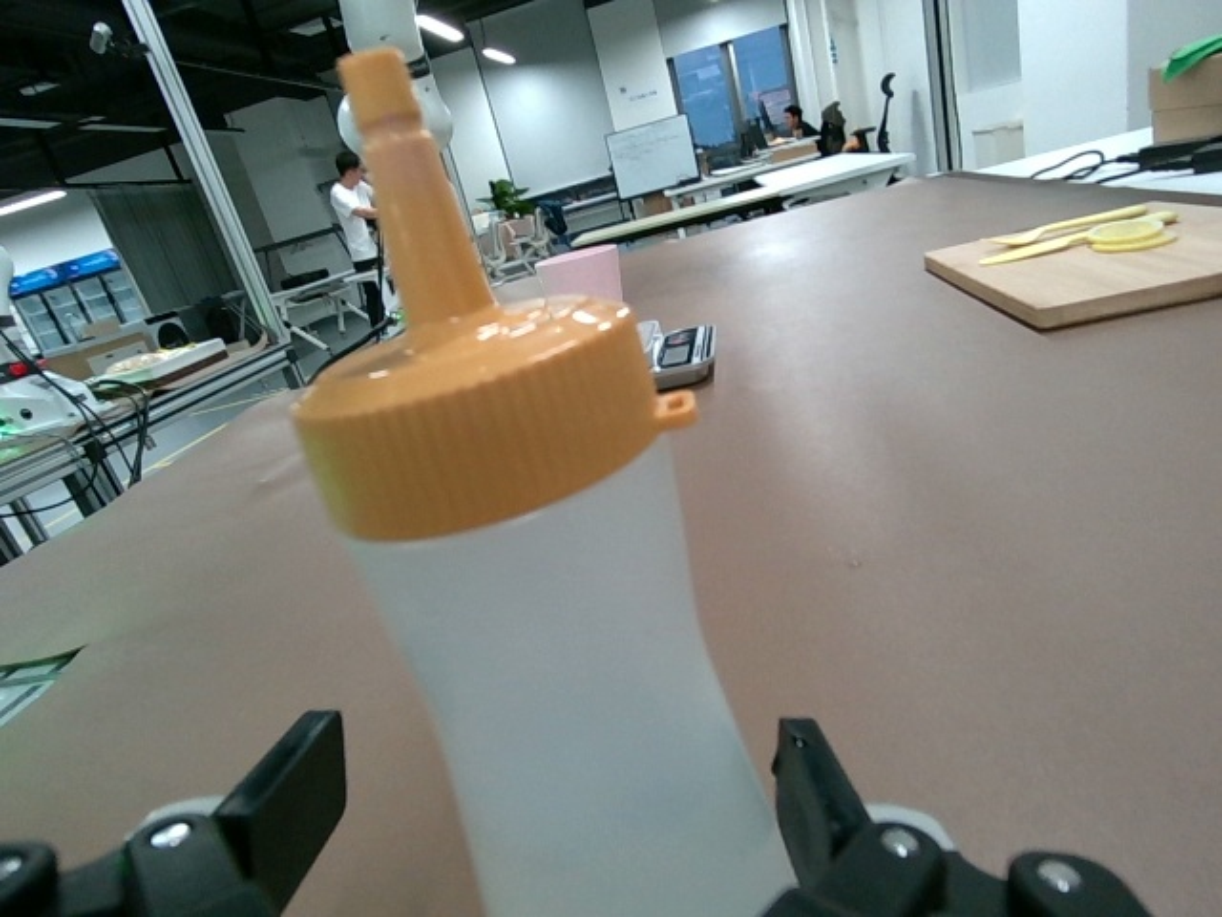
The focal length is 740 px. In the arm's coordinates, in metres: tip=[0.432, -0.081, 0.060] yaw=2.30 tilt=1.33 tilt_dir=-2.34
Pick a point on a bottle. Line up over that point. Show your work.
Bottle: pixel (489, 457)
Going straight down, the gripper lands: below the image
Error right in the image: about 0.018 m
Error up in the image: about -0.048 m, ignoring height (the point only appears above the landing spot because of the viewpoint)
Image right, in the arm's axes = (cos(yaw), sin(yaw)) = (cos(2.30), sin(2.30)) = (-0.666, 0.746)
Image up, in the arm's axes = (-sin(yaw), cos(yaw)) = (-0.746, -0.666)
Move = error right * image right + error up * image up = 0.018 * (-0.666, 0.746) + (-0.048) * (-0.746, -0.666) = (0.024, 0.045) m
New position = tip + move = (0.432, -0.081) + (0.024, 0.045) = (0.456, -0.036) m
Distance to move = sqrt(0.024^2 + 0.045^2) = 0.051 m
Lined up before moving (within 0.02 m)? 0.051 >= 0.02, so no
